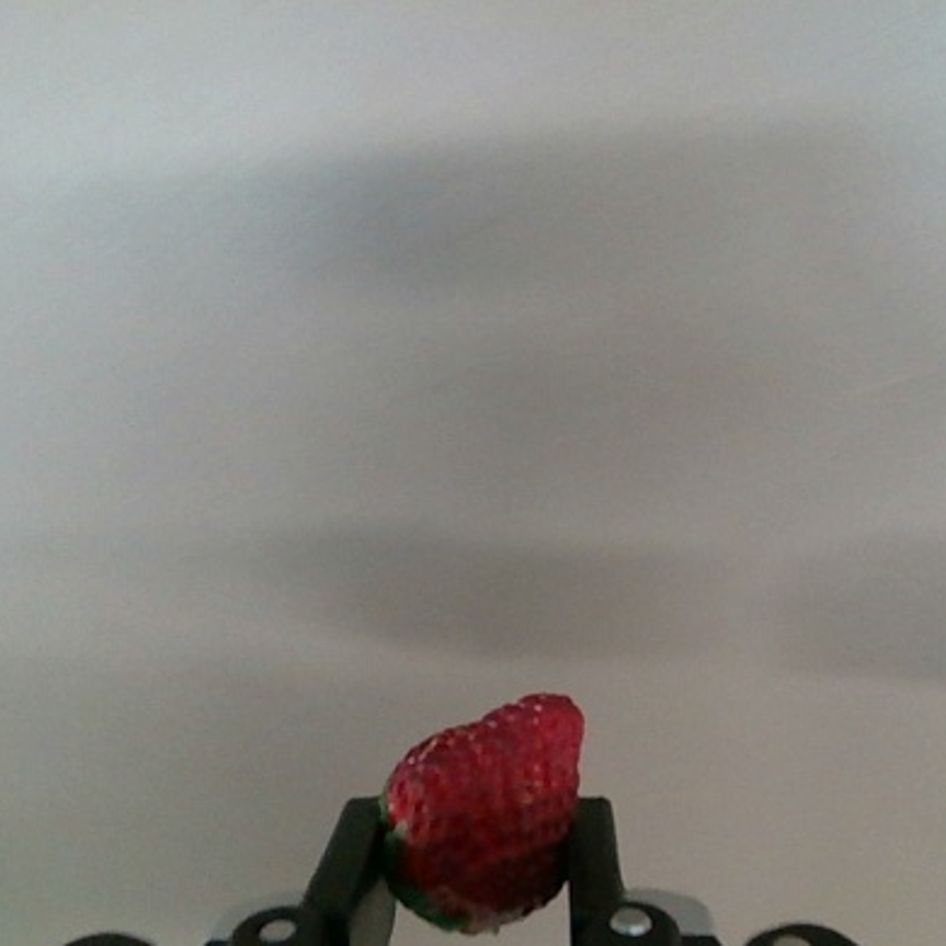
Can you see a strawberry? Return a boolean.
true
